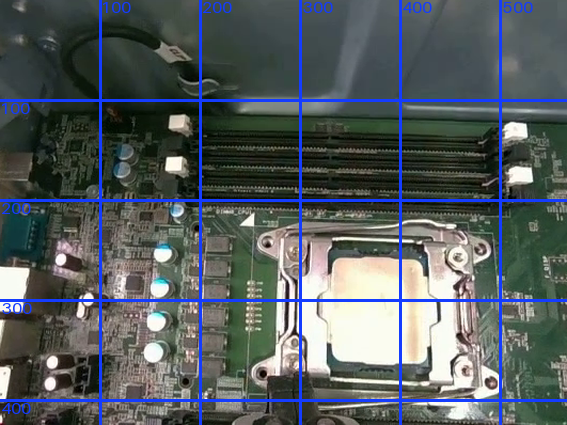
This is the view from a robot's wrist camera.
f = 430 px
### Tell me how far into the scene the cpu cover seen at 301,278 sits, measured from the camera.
18.0 centimeters.

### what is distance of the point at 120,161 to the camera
19.0 centimeters.

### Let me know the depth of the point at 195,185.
18.5 centimeters.

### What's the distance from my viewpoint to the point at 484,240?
19.1 centimeters.

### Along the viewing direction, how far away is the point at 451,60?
16.8 centimeters.

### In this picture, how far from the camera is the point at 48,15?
14.4 centimeters.

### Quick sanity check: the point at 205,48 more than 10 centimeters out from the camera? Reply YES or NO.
YES.

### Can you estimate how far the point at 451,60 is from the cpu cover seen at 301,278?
10.4 centimeters.

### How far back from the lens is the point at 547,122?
20.9 centimeters.

